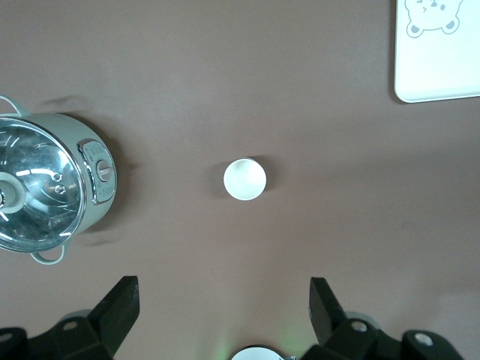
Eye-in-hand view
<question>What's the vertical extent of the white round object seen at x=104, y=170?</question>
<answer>In this pose, the height of the white round object seen at x=104, y=170 is 3.8 inches.</answer>
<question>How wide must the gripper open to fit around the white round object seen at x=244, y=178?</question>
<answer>The width of the white round object seen at x=244, y=178 is 3.1 inches.</answer>
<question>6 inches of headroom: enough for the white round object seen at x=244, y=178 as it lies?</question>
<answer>Yep.</answer>
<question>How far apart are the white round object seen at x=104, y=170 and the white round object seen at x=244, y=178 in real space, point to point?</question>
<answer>The distance separating the white round object seen at x=104, y=170 and the white round object seen at x=244, y=178 is roughly 10.3 inches.</answer>
